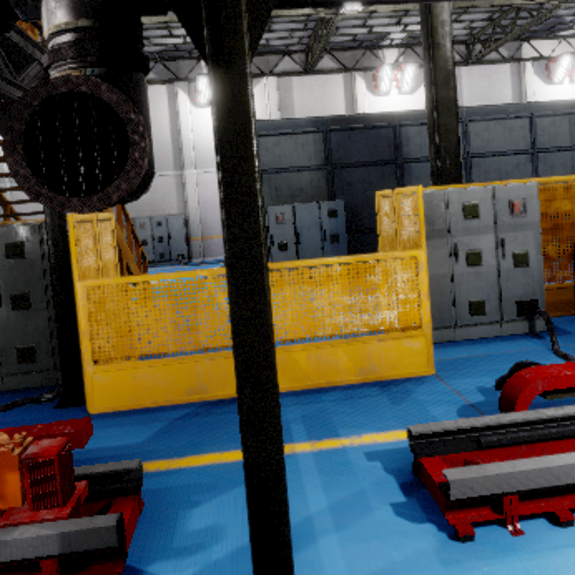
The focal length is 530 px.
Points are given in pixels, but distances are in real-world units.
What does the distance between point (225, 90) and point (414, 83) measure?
78.5 ft

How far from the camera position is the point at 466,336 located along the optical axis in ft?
25.6

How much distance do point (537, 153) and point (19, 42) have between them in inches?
553

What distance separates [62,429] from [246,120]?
9.59 feet

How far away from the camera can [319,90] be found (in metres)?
23.5

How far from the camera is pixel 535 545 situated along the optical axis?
3342 millimetres

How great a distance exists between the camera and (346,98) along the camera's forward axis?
77.4 ft

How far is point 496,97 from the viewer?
24213 mm

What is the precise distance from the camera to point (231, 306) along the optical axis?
248 cm

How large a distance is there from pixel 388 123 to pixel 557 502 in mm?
12417

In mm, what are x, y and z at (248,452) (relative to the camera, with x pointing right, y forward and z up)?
(-181, 2586, -758)

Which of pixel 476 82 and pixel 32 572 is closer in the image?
pixel 32 572

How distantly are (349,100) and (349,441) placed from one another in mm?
21332

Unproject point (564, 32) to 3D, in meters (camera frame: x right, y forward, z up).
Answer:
(12.97, 23.67, 11.99)

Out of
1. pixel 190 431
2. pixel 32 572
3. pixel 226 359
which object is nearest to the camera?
pixel 32 572

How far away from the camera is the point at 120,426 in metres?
5.74

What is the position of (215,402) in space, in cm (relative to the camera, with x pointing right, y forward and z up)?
(-81, 617, -127)

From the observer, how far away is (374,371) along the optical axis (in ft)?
21.1

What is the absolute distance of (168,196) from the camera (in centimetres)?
2356

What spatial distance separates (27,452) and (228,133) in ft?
7.91

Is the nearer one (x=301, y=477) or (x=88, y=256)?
(x=301, y=477)

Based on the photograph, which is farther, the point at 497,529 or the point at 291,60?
the point at 291,60

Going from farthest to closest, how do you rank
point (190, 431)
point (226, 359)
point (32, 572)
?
point (226, 359), point (190, 431), point (32, 572)
